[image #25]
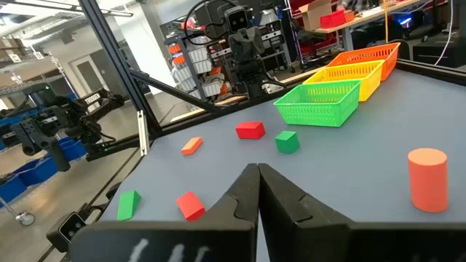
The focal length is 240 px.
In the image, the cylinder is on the right.
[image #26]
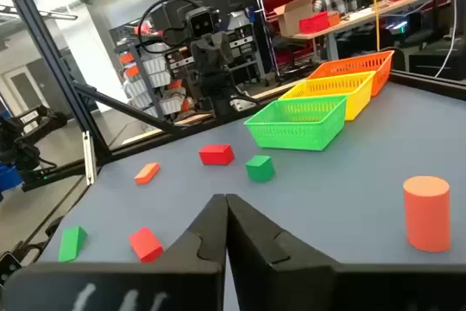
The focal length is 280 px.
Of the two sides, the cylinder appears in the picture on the right.
